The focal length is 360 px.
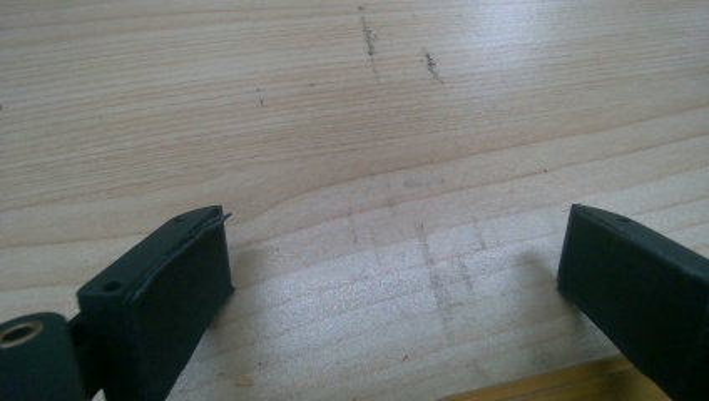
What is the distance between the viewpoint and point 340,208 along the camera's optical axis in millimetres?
111

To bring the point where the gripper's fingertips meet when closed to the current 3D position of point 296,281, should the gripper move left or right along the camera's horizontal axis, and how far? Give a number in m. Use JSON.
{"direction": "left", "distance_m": 0.026}

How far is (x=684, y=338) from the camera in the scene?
0.060 m

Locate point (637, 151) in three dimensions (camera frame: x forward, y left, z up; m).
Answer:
(0.119, -0.094, 0.016)

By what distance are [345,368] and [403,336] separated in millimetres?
17

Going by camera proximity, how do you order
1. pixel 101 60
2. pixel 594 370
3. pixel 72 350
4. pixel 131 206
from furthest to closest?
pixel 101 60 → pixel 131 206 → pixel 594 370 → pixel 72 350

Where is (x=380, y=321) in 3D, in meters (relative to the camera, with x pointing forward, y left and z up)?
(0.096, -0.007, -0.032)

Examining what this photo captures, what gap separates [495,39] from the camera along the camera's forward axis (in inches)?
5.63

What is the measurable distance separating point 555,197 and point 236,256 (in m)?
0.098

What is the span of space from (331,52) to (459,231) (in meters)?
0.084

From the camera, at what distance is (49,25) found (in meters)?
0.149

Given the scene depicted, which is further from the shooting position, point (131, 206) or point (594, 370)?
point (131, 206)

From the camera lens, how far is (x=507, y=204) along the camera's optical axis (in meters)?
0.111

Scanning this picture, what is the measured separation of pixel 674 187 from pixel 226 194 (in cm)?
14.1

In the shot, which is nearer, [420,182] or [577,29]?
[420,182]

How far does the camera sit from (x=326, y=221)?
109mm

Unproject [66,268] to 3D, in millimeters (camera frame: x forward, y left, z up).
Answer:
(103, 83, -19)

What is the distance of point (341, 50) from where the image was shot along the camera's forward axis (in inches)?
5.55

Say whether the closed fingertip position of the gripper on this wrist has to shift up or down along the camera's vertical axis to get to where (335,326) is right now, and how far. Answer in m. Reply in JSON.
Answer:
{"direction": "down", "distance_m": 0.026}

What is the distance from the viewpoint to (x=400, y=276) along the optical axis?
3.98 inches

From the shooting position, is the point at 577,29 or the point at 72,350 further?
the point at 577,29

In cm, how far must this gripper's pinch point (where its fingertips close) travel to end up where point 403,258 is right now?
1.4

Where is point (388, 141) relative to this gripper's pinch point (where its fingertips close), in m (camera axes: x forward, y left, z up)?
(0.008, -0.002, 0.027)

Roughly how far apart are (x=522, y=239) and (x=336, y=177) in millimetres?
59

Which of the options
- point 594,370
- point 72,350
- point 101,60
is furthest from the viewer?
point 101,60

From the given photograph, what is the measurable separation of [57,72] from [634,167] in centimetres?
20.9

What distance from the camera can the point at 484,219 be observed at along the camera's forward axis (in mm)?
109
